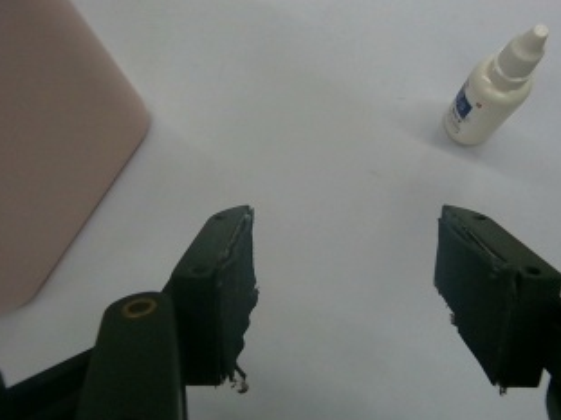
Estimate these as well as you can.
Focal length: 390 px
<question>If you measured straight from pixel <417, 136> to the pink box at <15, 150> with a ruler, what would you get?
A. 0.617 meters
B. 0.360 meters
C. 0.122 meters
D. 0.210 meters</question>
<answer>D</answer>
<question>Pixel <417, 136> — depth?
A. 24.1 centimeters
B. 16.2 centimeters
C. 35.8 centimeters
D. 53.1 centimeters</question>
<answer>A</answer>
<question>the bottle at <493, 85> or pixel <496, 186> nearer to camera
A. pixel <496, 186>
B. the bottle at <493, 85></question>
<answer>B</answer>
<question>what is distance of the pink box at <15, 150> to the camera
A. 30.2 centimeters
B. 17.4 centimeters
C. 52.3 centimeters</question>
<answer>B</answer>
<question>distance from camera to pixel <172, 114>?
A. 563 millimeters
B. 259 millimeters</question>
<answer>B</answer>
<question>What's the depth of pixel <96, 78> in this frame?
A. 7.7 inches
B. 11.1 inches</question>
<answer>A</answer>
